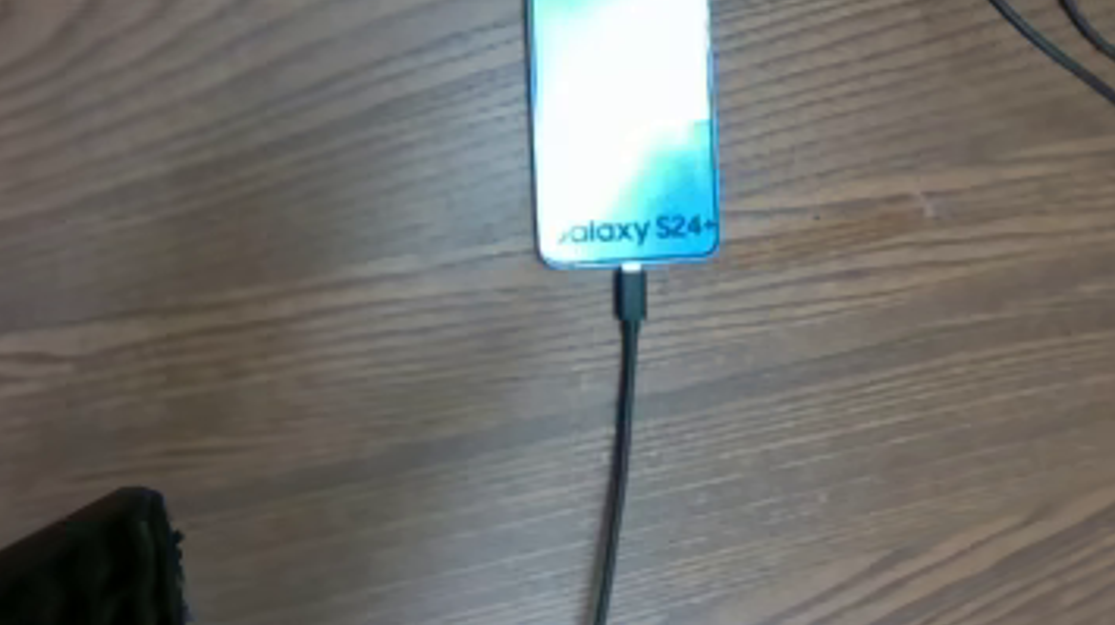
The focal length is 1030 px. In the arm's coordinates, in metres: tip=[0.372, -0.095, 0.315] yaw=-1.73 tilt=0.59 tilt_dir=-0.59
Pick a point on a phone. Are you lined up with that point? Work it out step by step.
Phone: pixel (623, 117)
Where the gripper would land: (448, 323)
Gap right in the image ≈ 0.068 m
Gap up in the image ≈ 0.084 m
Image right, in the arm's axes = (cos(yaw), sin(yaw)) = (cos(-1.73), sin(-1.73)) = (-0.159, -0.987)
Image up, in the arm's axes = (-sin(yaw), cos(yaw)) = (0.987, -0.159)
Move = gap right * image right + gap up * image up = 0.068 * (-0.159, -0.987) + 0.084 * (0.987, -0.159) = (0.072, -0.080) m
Target = tip + move = (0.372, -0.095) + (0.072, -0.080) = (0.444, -0.175) m
Distance to move = sqrt(0.072^2 + (-0.080)^2) = 0.108 m
Lined up (within 0.02 m)? 0.108 >= 0.02, so no
